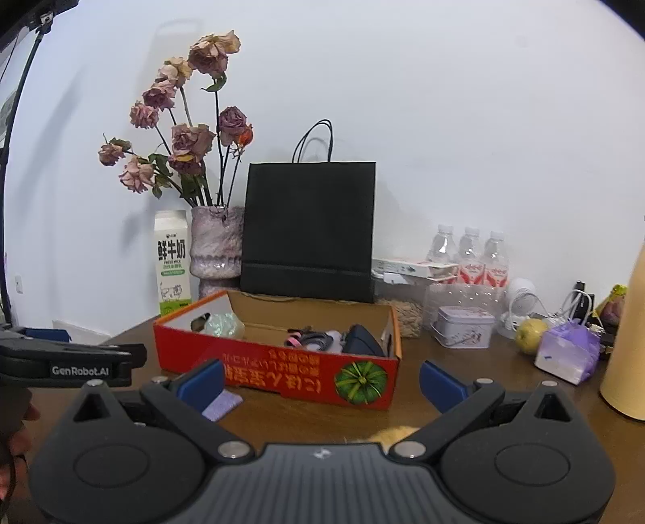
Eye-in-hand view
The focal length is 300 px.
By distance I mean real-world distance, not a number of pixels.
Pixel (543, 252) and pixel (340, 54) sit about 27.1 inches from each other.
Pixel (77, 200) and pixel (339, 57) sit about 37.5 inches from each other.
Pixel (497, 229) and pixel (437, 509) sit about 27.3 inches from each other.
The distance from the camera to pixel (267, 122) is 24.5 inches.
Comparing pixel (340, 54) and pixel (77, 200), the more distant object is pixel (77, 200).
